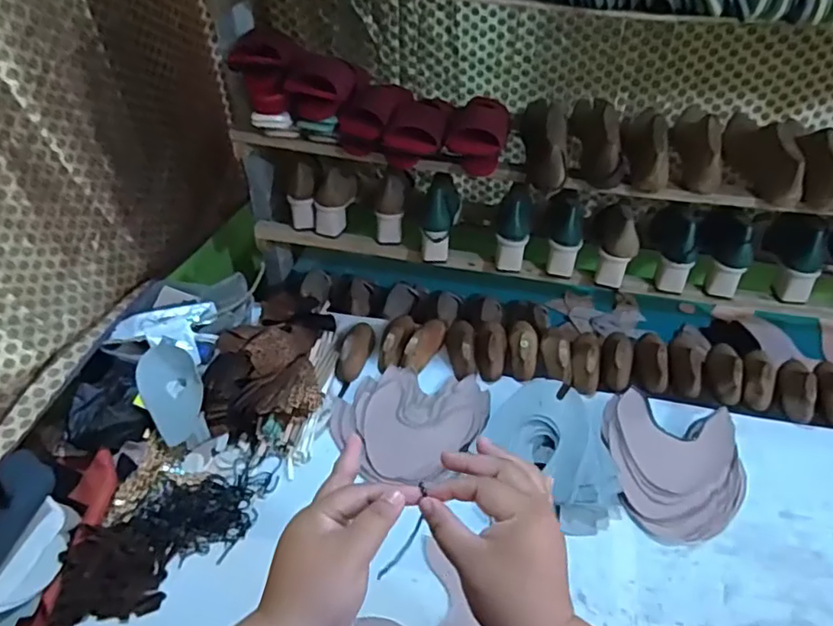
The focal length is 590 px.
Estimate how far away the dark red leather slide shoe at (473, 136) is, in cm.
99.2
